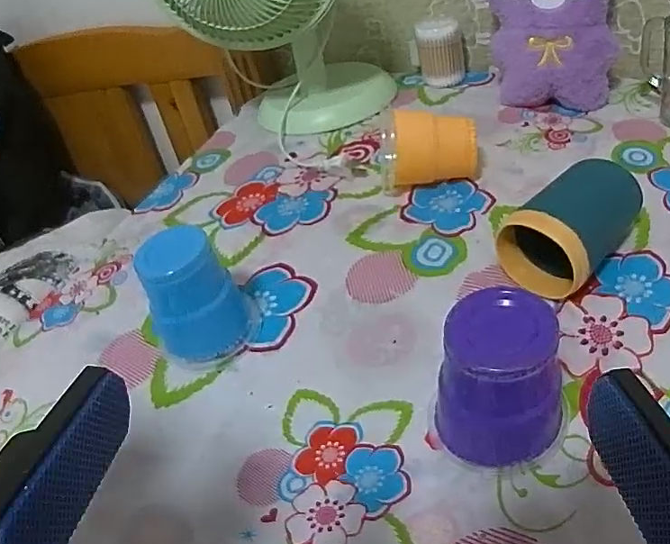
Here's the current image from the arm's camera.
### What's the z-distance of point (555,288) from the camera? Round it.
36 cm

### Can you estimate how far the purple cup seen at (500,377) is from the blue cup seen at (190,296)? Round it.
20 cm

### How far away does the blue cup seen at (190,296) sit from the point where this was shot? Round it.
34 cm

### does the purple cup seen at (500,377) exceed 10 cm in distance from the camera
yes

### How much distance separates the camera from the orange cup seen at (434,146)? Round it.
45 cm

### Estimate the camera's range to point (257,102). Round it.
72 cm

